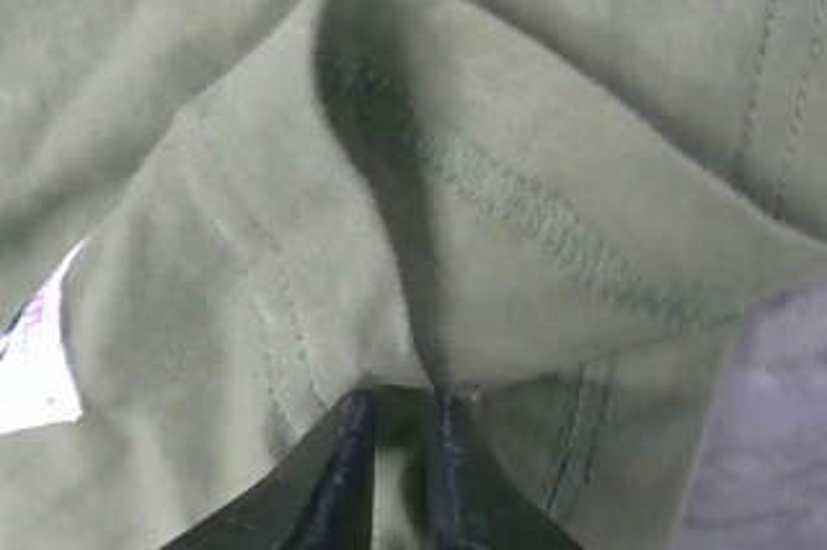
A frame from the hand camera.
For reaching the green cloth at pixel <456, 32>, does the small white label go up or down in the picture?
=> up
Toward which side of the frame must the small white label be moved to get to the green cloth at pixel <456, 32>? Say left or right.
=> right
